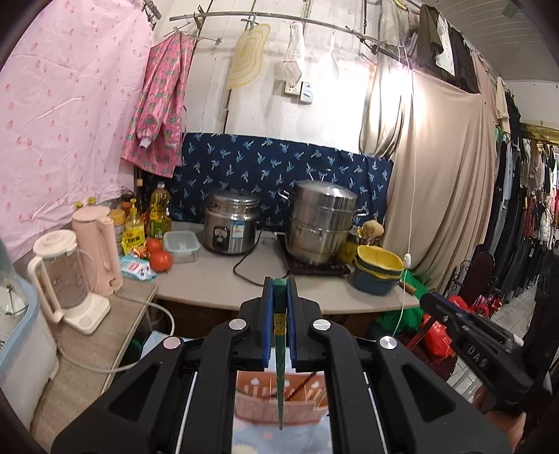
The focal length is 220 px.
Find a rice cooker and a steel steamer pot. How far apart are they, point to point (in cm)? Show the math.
Rice cooker: at (232, 225), depth ≈ 85.9 cm
Steel steamer pot: at (323, 224), depth ≈ 80.8 cm
Offset in the image plane ≈ 35.7 cm
Depth offset = 85.9 - 80.8 = 5.1 cm
Straight-line distance = √(offset in the image plane² + depth offset²) = √(35.7² + 5.1²) = 36.1 cm
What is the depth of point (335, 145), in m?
1.19
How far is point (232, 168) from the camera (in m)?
1.06
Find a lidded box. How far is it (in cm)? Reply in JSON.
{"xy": [182, 246], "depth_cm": 78.4}
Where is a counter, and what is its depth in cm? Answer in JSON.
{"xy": [217, 279], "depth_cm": 74.1}
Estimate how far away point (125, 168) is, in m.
0.81
